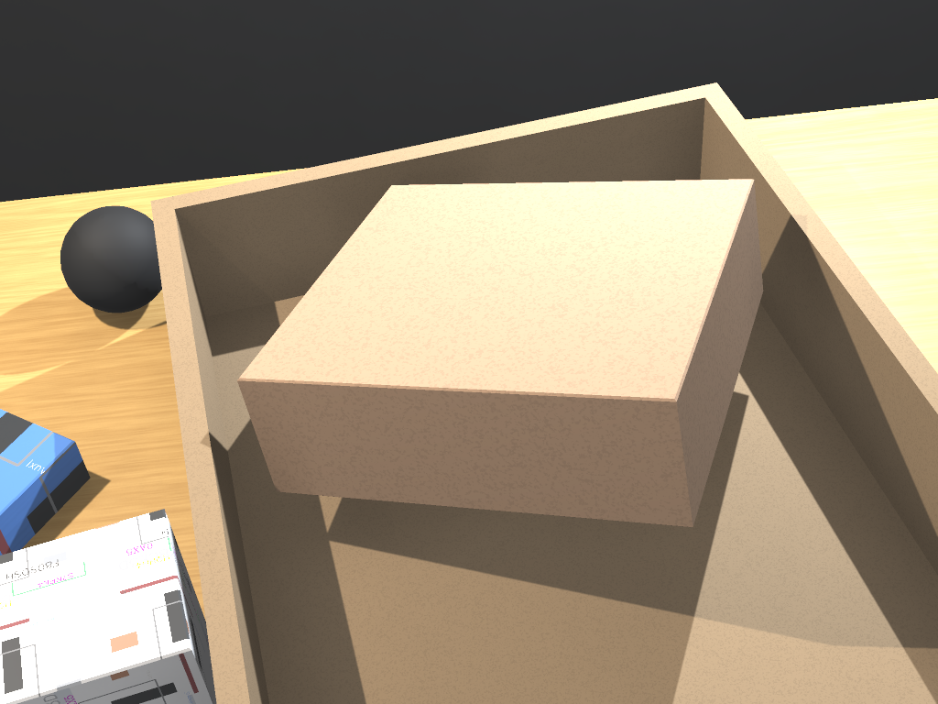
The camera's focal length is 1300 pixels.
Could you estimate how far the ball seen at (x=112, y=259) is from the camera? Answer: 26.1 inches.
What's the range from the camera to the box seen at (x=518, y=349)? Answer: 19.9 inches.
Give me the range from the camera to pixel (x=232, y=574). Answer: 19.0 inches.
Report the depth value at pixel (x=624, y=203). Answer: 23.1 inches.
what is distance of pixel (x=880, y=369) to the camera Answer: 21.5 inches.
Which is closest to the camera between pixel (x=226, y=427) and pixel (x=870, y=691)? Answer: Pixel (x=870, y=691).
